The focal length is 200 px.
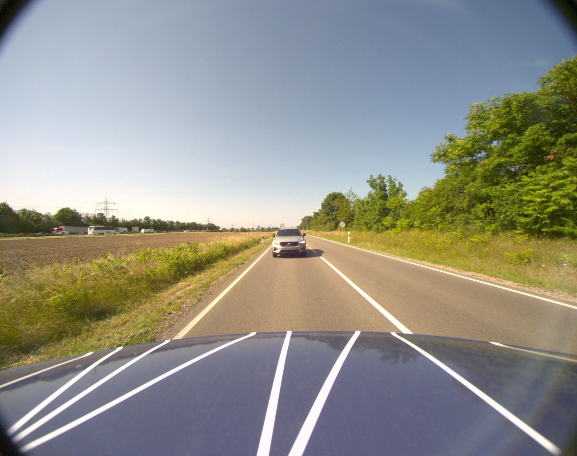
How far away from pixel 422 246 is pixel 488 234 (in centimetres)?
310

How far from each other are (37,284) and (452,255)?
14.2 m

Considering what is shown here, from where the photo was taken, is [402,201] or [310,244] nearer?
[402,201]

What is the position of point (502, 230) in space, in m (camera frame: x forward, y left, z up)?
(10.06, -10.58, 0.01)

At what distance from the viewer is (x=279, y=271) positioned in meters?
7.98

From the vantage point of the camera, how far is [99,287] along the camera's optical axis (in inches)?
195

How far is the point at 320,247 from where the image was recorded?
54.9 ft

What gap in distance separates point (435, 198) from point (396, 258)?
5954 millimetres

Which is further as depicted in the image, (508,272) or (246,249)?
(246,249)

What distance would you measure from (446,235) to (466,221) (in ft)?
5.26

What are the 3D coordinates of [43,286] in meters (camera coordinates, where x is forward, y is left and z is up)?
(4.34, 5.26, -1.20)

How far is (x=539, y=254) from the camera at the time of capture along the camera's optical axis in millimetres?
7166

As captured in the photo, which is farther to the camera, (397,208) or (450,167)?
(397,208)

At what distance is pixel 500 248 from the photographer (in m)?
8.57

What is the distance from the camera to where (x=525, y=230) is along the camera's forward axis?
8048 mm

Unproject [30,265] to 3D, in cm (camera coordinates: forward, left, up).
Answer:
(999, 1277, -171)

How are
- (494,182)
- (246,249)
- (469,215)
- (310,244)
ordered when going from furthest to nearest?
(310,244) > (246,249) > (469,215) > (494,182)

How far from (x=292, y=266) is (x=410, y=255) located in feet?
21.8

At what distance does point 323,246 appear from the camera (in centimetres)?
1758

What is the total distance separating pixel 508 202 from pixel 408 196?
941 centimetres

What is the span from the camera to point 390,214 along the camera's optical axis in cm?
2022

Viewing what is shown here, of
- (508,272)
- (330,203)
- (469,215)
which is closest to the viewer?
(508,272)

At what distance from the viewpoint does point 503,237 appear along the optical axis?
929 centimetres
